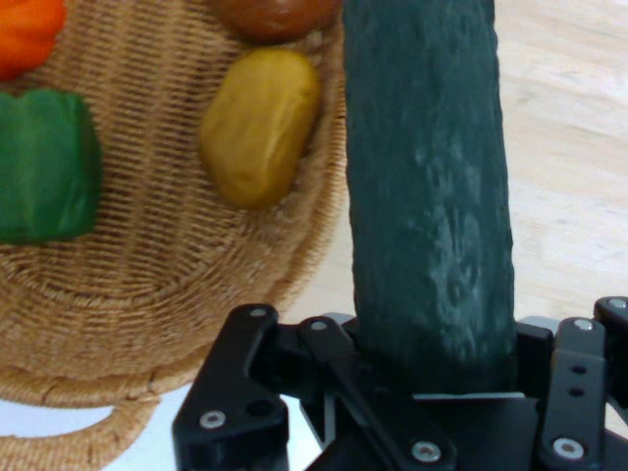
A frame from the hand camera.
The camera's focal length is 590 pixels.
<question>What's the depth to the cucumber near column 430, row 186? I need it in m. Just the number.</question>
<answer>0.133</answer>
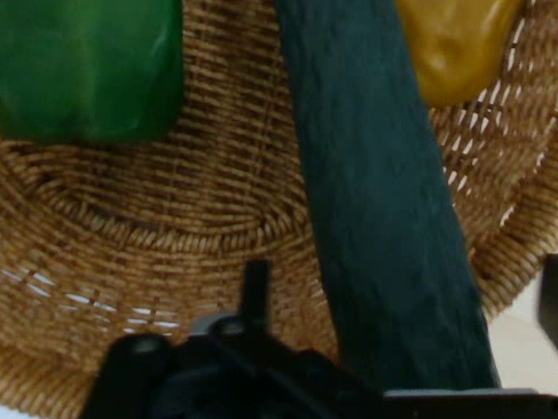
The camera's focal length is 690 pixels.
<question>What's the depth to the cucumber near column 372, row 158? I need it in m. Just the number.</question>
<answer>0.168</answer>
